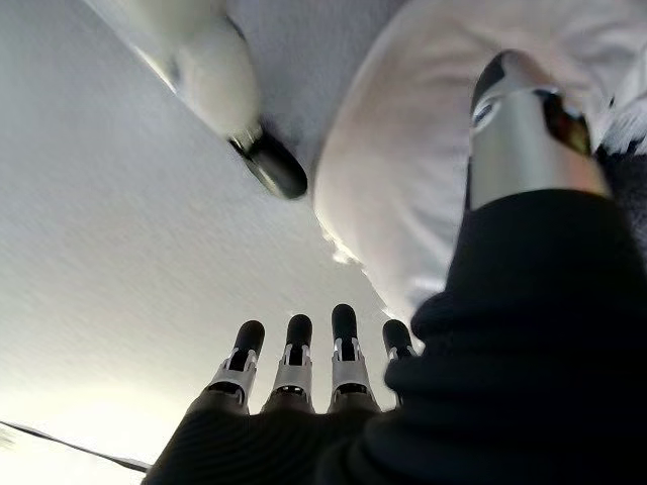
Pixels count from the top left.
(1) Range to point column 188, row 396? Tell me briefly.
Solution: The camera is 55.3 cm from point column 188, row 396.
(2) What's the z-distance of point column 183, row 404 from the camera? Tell me briefly.
Solution: Point column 183, row 404 sits about 55.5 cm away.
